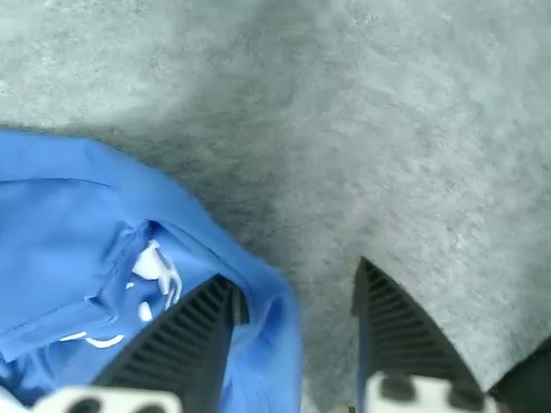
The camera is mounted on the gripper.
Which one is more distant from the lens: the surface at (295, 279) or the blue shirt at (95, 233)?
The surface at (295, 279)
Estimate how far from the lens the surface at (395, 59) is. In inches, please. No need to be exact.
8 inches
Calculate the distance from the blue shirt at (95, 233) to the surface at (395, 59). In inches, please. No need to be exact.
7 inches
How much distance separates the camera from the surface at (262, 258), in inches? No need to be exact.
9 inches
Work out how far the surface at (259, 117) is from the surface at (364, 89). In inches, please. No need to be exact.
2 inches
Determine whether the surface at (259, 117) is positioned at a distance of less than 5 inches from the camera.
No
